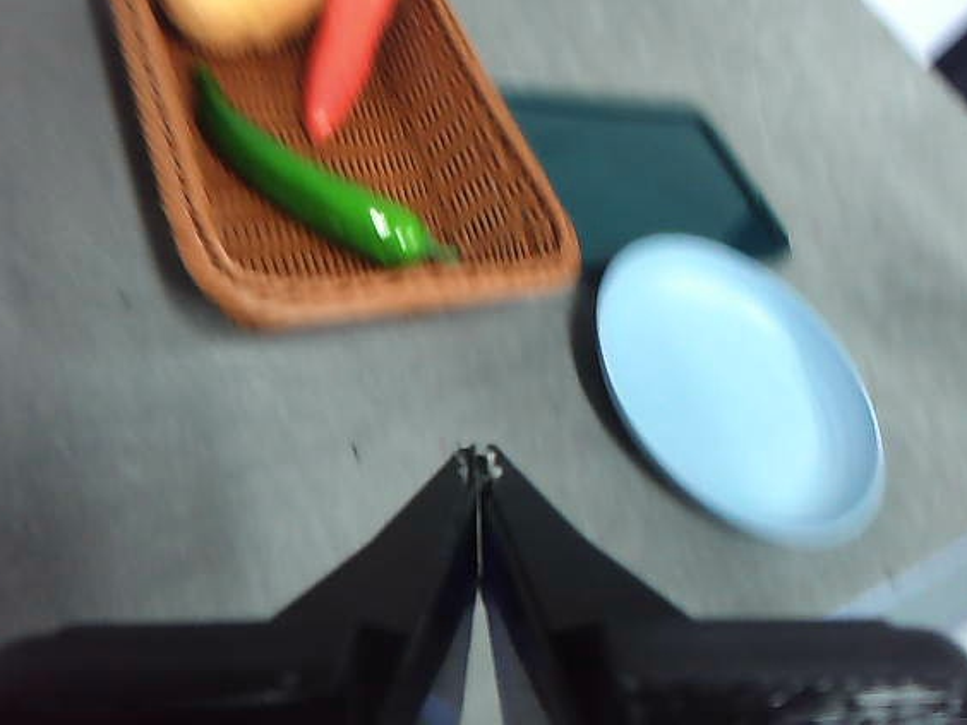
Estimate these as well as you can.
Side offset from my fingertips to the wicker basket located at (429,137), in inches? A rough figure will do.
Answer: The left/right gap between the gripper fingers and the wicker basket located at (429,137) measures 1 in to the left.
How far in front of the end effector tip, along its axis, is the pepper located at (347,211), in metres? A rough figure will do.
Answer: The approach-axis offset between the TCP and the pepper located at (347,211) is 0.25 m.
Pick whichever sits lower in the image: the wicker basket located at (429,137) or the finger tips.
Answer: In the image, the finger tips appear lower than the wicker basket located at (429,137).
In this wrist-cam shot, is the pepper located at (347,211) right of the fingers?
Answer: No
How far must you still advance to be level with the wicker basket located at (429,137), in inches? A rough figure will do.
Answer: To be level with the wicker basket located at (429,137), the gripper must still advance 14 in.
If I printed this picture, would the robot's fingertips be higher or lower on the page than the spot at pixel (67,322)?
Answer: The robot's fingertips are lower in the picture.
